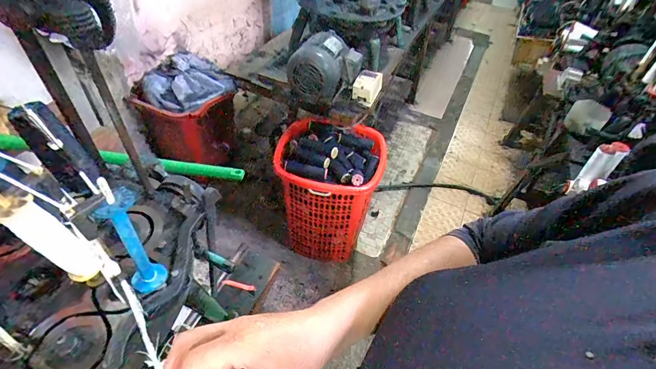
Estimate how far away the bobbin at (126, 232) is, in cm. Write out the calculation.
Endpoints: (113, 192), (164, 283)
True size ≈ 14.0 cm
Size in pixels = √((164 − 113)² + (283 − 192)²) = 104 px
Focal length ≈ 350 px
Depth = focal length × true size ÷ size in pixels = 350 × 14.0 ÷ 104 = 47.1 cm
